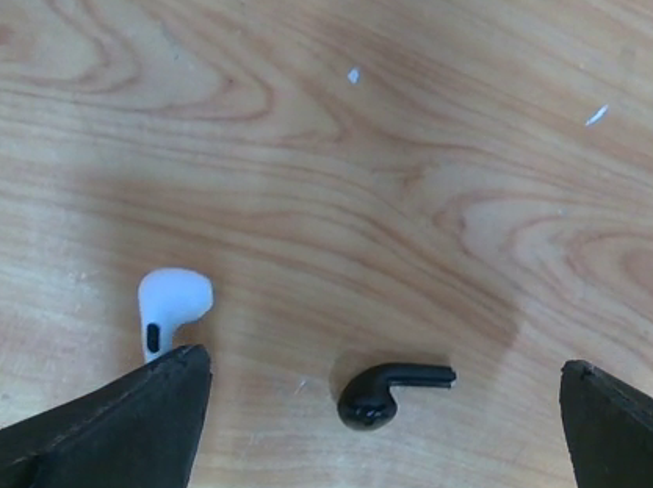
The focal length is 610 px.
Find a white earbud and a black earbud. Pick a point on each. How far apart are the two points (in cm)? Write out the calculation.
White earbud: at (176, 294), depth ≈ 14.1 cm
Black earbud: at (367, 404), depth ≈ 15.6 cm
Gap in the image plane ≈ 5.2 cm
Depth gap = 15.6 - 14.1 = 1.5 cm
Total distance = √(gap in the image plane² + depth gap²) = √(5.2² + 1.5²) = 5.4 cm
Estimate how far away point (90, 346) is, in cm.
14.8
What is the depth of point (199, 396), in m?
0.145
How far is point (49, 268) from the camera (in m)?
0.141
